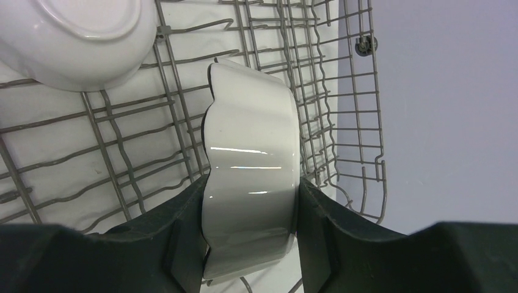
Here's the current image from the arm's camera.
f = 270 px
How long is it, the small white bowl seen at <250, 121>? Give it in centimetres. Round it. Spell it out.
Answer: Ten centimetres.
Range to the small white bowl seen at <250, 121>? Give it in centimetres. Round it. Spell it out.
Answer: Twelve centimetres.
How far is the small white bowl seen at <250, 121> away from the dish rack seen at <342, 164>? Give it in centimetres. Round it. Spell it out.
Answer: Forty-one centimetres.
